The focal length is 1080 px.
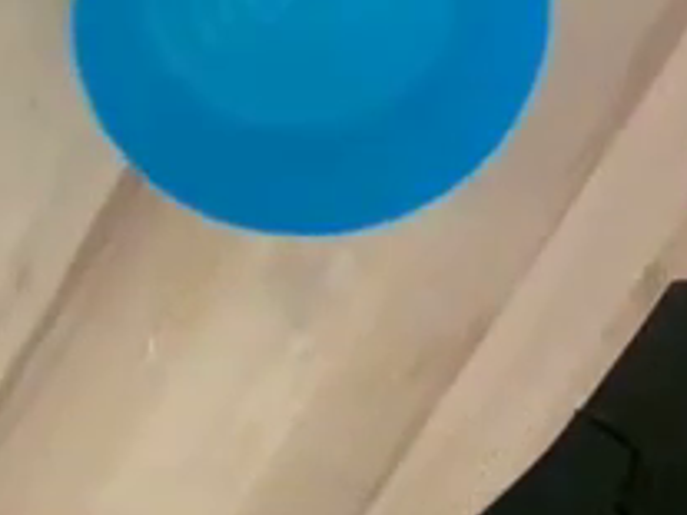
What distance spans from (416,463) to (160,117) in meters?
0.180

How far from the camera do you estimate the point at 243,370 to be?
38.3 cm

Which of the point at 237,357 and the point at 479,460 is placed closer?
the point at 237,357

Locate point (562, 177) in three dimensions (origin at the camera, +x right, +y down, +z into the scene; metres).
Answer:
(0.076, -0.027, 0.371)

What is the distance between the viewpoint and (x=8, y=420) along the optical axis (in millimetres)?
373

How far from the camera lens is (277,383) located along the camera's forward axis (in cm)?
38.8

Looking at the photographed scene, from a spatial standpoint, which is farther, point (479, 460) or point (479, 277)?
point (479, 460)

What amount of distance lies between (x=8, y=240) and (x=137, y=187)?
0.122 feet

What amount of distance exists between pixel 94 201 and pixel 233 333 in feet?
0.211

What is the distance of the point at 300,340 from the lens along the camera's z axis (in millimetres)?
381

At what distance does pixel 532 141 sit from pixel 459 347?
3.29 inches

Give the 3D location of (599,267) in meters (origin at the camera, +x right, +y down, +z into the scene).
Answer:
(0.094, 0.004, 0.394)

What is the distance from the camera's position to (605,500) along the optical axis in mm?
63

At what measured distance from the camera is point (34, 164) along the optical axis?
0.331 meters

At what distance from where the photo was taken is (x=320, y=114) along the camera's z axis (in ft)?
1.091

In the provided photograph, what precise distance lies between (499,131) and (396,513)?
185 millimetres

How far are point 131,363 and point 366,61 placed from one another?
12.3 centimetres

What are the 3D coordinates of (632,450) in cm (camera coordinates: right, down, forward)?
(1.9, 1.3, 6.9)

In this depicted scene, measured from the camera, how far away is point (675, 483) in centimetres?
6.4

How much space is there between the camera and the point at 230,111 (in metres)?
0.326
